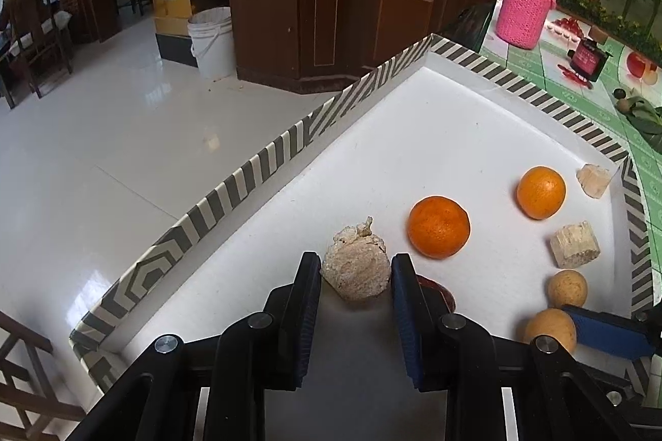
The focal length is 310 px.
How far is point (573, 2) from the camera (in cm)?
88.3
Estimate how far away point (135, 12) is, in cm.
262.0
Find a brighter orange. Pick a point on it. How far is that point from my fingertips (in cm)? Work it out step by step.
Where the fingertips would meet: at (354, 270), depth ≈ 13.1 cm
Brighter orange: at (438, 227), depth ≈ 13.8 cm
Ahead = object depth − fingertip depth = 13.8 − 13.1 = 0.7 cm
Right of the fingertips ≈ 3.8 cm
Down from the fingertips ≈ -1.7 cm
Distance = √(ahead² + right² + down²) = √(0.7² + 3.8² + (-1.7)²) = 4.2 cm
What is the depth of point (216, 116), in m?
1.396
